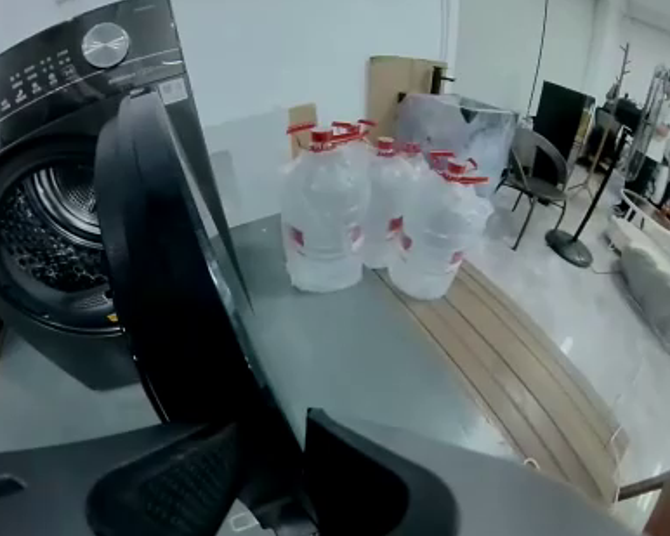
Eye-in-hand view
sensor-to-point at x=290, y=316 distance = 86.1 centimetres
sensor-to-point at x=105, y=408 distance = 55.7 centimetres
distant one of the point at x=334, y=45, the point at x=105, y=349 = the point at x=334, y=45
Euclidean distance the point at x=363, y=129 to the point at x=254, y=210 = 65.8 centimetres
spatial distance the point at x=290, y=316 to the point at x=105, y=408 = 70.3 centimetres
